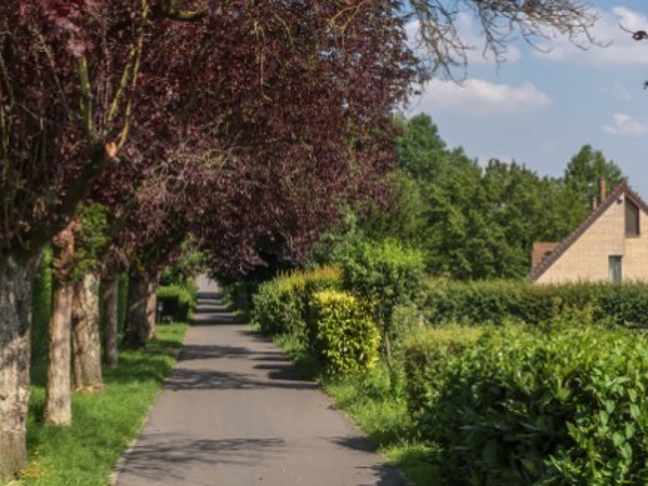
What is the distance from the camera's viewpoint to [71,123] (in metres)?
9.65

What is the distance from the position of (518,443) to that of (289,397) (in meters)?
12.0

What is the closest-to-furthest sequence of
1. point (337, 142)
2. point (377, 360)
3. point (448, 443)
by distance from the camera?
point (448, 443)
point (337, 142)
point (377, 360)

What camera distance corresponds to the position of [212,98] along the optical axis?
15400mm

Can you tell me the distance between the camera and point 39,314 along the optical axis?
2148 cm

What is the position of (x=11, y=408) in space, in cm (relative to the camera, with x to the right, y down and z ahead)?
(-286, 151, 938)

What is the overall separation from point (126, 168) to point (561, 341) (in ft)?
27.4

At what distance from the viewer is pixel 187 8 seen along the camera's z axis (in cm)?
1076

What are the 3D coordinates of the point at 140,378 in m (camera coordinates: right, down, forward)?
(-3.70, 2.73, 20.75)

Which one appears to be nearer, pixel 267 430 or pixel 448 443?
pixel 448 443

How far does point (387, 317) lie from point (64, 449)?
9.96 m

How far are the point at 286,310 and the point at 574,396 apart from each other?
95.4ft

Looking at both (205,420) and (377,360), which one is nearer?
(205,420)

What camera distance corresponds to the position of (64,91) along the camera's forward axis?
9.54 meters

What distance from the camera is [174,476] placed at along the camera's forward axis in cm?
1048

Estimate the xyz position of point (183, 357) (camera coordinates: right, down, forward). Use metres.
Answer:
(-4.00, 3.26, 29.29)

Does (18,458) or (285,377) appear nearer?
(18,458)

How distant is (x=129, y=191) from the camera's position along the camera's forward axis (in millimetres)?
15304

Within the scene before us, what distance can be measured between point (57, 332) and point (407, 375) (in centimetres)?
469

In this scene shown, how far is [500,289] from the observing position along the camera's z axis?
39623 millimetres

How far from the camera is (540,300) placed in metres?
39.0

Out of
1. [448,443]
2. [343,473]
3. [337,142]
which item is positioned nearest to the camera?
[448,443]

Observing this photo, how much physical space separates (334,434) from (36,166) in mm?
6048
